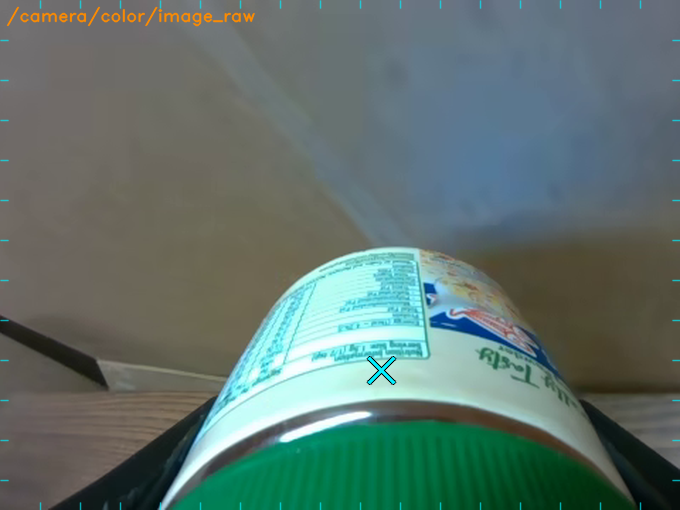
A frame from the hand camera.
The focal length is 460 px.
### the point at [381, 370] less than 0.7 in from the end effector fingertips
No

